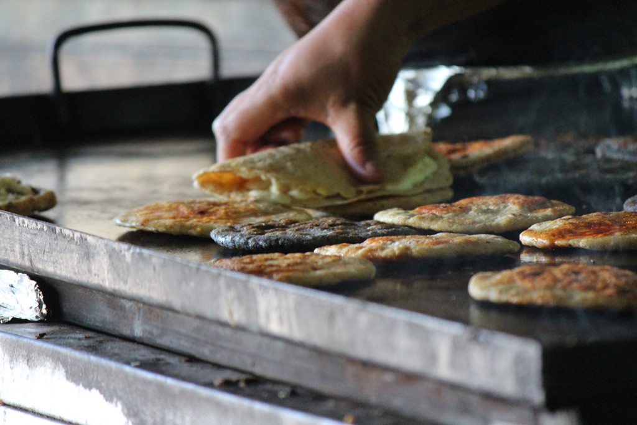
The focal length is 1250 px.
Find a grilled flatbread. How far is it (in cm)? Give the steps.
Pixel: (326, 173)
Edge pixels: (195, 182), (447, 165)
Size in the image = sqrt((447 - 195)^2 + (182 - 165)^2) = 253 px
Actual size ≈ 16.8 cm
Distance = focal length * actual size / size in the image = 1250 * 16.8 / 253 = 83.0 cm
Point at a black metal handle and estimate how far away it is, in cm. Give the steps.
Pixel: (123, 25)
Edge pixels: (51, 61), (213, 35)
Size in the image = sqrt((213 - 51)^2 + (61 - 35)^2) = 164 px
Actual size ≈ 15.3 cm
Distance = focal length * actual size / size in the image = 1250 * 15.3 / 164 = 116.6 cm
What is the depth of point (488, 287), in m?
0.596
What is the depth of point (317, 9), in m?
1.000
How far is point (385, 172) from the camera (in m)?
0.832
